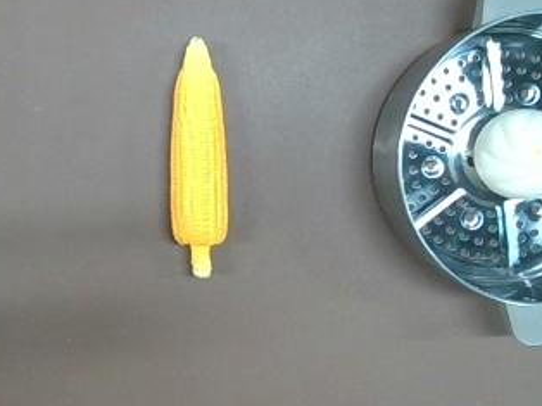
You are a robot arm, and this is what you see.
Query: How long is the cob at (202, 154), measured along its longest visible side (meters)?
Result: 0.210
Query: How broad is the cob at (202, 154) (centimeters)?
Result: 4.9
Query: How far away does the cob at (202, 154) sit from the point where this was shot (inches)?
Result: 22.4
